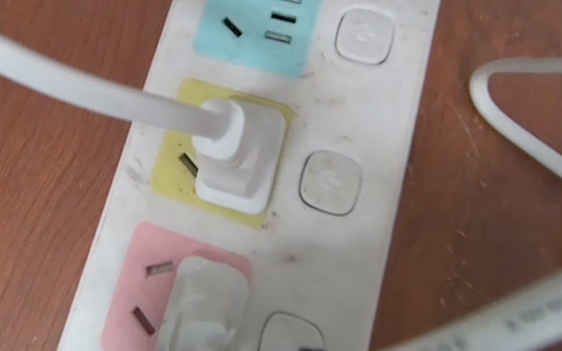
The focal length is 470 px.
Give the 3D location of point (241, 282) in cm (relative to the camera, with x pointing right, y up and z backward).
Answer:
(-1.1, -2.5, -12.1)

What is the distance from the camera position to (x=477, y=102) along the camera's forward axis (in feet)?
0.540

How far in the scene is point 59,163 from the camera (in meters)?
0.158

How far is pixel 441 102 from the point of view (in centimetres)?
16.6

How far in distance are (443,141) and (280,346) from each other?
0.276 ft

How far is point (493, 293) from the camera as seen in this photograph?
6.23 inches

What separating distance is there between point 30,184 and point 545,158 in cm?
17.0

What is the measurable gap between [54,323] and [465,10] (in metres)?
0.172

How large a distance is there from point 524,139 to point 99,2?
153mm

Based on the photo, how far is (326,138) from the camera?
12.9 centimetres

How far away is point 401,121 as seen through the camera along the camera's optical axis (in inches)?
5.18

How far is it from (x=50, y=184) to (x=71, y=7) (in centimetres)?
6.5

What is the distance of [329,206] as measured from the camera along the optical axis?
0.127m

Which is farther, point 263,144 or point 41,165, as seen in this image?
point 41,165

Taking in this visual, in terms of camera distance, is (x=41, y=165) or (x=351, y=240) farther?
(x=41, y=165)

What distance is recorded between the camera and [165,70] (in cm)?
13.1

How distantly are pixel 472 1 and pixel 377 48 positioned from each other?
0.193 ft

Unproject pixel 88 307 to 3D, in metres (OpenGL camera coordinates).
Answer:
(-0.052, -0.033, -0.120)

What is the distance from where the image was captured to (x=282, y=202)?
0.126 metres

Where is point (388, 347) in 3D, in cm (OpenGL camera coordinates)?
(3.0, -4.7, -15.4)

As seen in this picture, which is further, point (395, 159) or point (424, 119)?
point (424, 119)
